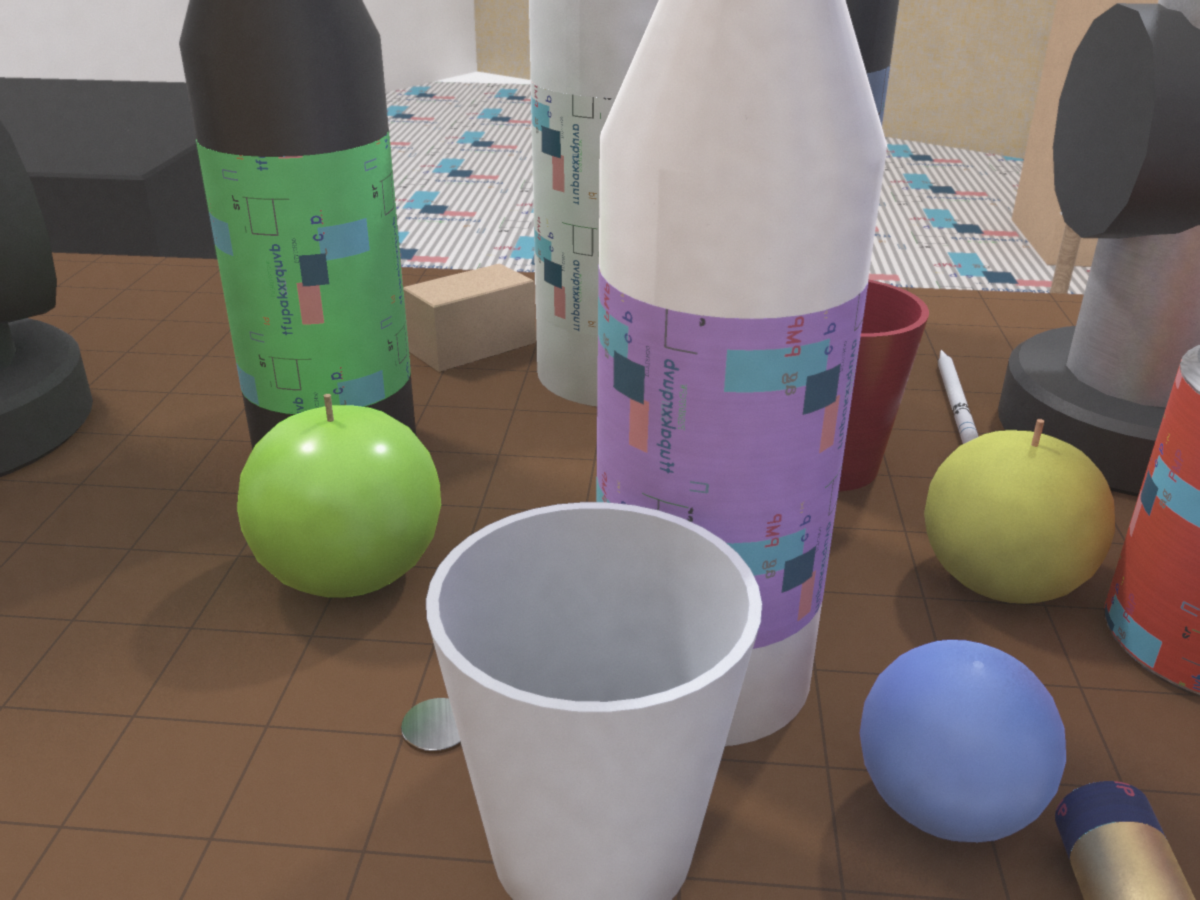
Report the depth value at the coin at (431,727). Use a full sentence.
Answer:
The coin at (431,727) appears at a camera distance of 348 millimeters.
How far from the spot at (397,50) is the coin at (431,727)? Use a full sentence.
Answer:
The real-world distance between the coin at (431,727) and the spot at (397,50) is approximately 4638 millimeters.
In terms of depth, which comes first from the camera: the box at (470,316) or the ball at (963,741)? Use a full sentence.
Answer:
Measured from the camera, the closer of the box at (470,316) and the ball at (963,741) is the ball.
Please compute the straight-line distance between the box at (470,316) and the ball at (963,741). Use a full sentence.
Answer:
The ball at (963,741) lies at a distance from the box at (470,316) of about 372 millimeters.
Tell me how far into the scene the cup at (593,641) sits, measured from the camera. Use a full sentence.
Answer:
The camera is separated from the cup at (593,641) by 314 millimeters.
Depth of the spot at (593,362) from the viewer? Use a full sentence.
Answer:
The distance between the lens and the spot at (593,362) is 537 millimeters.
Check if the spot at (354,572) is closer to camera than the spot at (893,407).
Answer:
Yes.
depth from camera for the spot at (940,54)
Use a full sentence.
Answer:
The spot at (940,54) lies at roughly 3727 millimeters from the camera.
